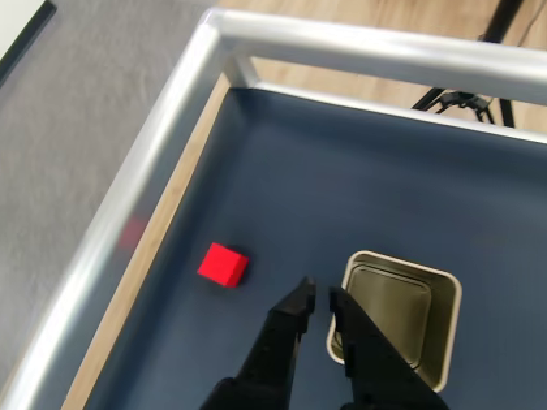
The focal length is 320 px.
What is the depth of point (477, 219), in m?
0.284
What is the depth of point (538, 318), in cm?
26.1
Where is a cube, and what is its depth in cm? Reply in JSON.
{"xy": [223, 264], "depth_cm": 27.6}
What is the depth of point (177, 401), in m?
0.279
